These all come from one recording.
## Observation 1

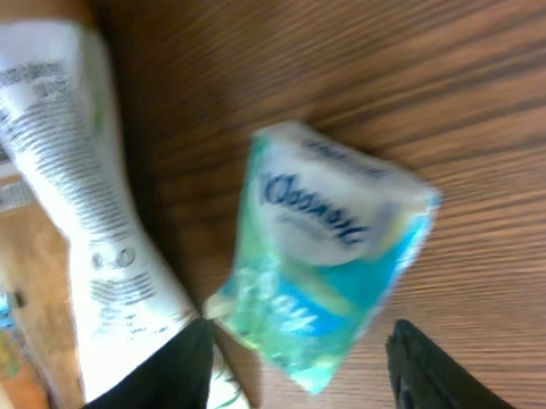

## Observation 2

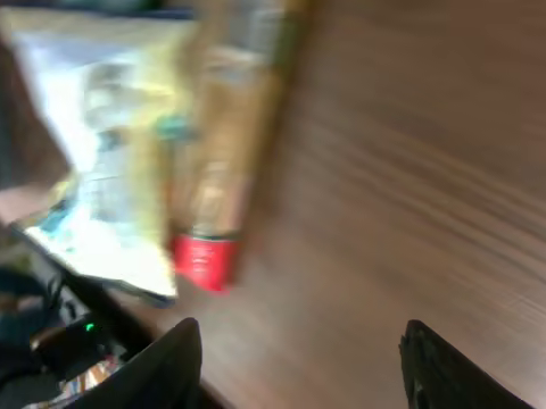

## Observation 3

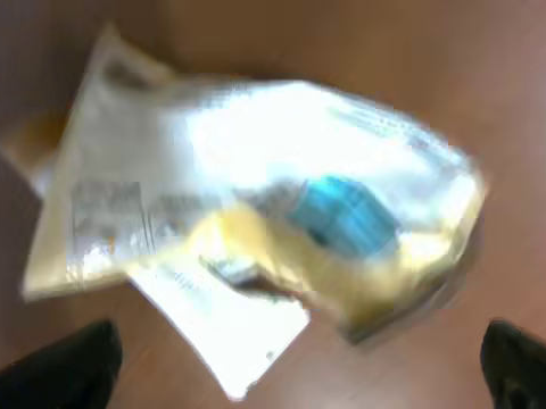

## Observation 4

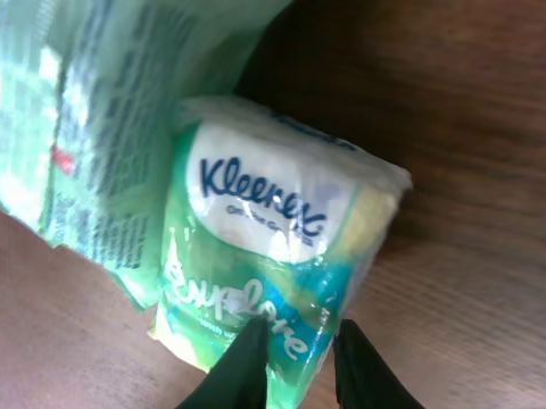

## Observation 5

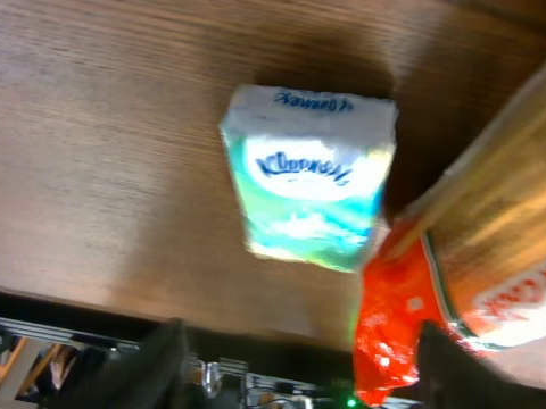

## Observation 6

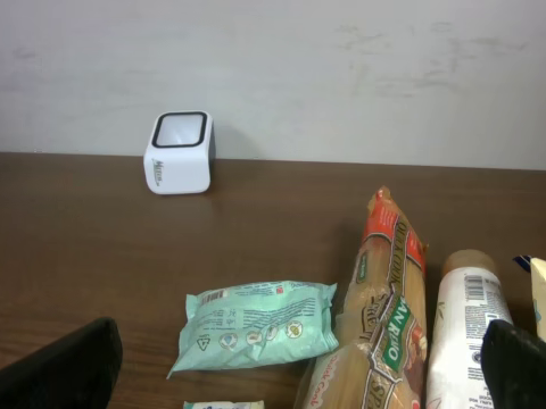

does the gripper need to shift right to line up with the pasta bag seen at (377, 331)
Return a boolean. true
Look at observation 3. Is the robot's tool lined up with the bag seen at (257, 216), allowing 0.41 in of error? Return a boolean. false
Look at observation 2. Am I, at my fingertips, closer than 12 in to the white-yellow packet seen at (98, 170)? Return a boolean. true
